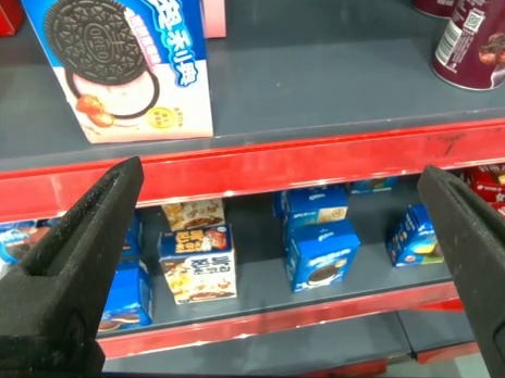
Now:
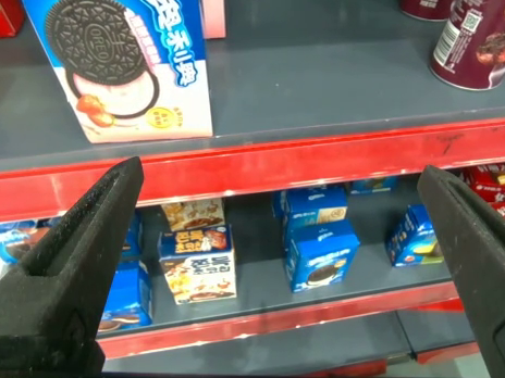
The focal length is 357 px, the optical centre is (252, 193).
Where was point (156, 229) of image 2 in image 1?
[156, 229]
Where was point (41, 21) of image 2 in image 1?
[41, 20]
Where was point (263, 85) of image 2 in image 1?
[264, 85]
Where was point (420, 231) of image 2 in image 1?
[421, 231]
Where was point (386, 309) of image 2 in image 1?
[387, 308]
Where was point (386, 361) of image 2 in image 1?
[387, 360]
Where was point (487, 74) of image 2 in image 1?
[489, 74]
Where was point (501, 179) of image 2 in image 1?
[502, 179]
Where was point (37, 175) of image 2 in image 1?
[37, 175]
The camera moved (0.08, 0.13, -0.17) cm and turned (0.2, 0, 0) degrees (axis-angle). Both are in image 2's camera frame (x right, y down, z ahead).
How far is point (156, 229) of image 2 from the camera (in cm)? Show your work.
Same point in image 1: (156, 229)
Lens distortion: small
Without the rotation = (156, 229) rotated by (-0.2, 0, 0) degrees = (156, 230)
Parallax in y = 230 - 229 = 1 px, too small to triangulate
Depth: about 68.2 cm
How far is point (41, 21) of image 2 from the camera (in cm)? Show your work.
Same point in image 1: (41, 20)
Lens distortion: small
Without the rotation = (41, 20) rotated by (-0.2, 0, 0) degrees = (41, 22)
Parallax in y = 22 - 21 = 1 px, too small to triangulate
Depth: about 20.1 cm
